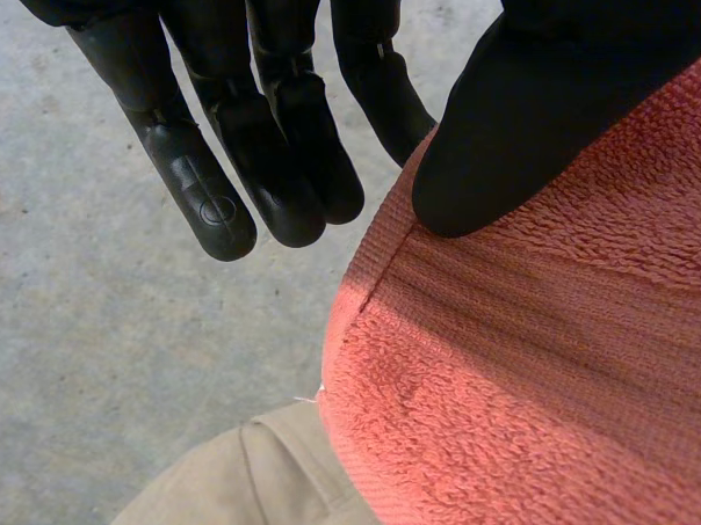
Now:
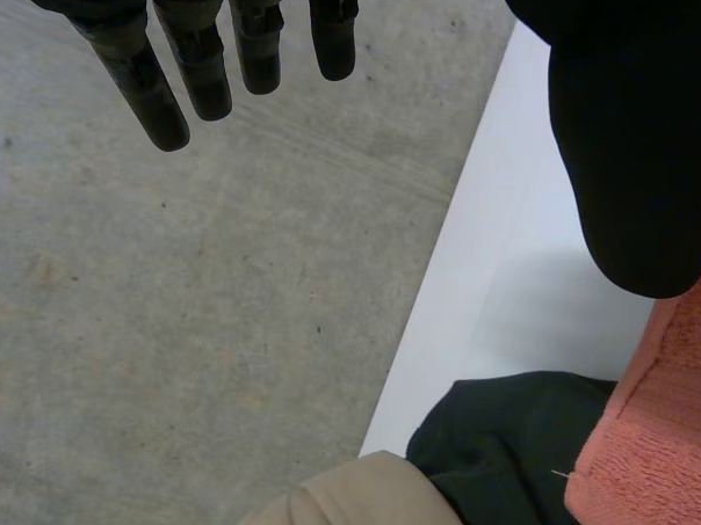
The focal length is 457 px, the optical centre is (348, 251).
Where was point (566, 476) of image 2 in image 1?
moved
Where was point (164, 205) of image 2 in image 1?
[130, 147]
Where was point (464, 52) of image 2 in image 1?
[448, 38]
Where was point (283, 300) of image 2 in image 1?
[244, 259]
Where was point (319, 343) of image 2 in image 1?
[276, 306]
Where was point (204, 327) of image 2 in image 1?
[160, 277]
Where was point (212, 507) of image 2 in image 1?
[149, 461]
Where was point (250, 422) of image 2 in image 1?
[197, 378]
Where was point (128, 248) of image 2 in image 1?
[86, 186]
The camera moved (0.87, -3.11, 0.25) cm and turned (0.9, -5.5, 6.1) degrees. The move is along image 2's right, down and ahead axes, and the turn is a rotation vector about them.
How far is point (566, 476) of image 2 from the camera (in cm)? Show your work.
Same point in image 1: it moved, so can't triangulate
Depth by eye: about 18.4 cm
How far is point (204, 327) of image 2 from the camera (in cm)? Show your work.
Same point in image 1: (160, 277)
Lens distortion: small
Without the rotation = (160, 277) rotated by (-0.9, 5.5, -6.1) degrees = (213, 300)
Parallax in y = 300 - 327 = -27 px
Pixels from centre = 300 - 251 = 49 px
Depth = (focal length * move down - pixels from centre * move ahead) / parallax = (457 * (-3.11) - 49 * 0.25) / (-27) = (-1421.27 - 12.25) / (-27) = -1433.52 / (-27) = 53.1 cm
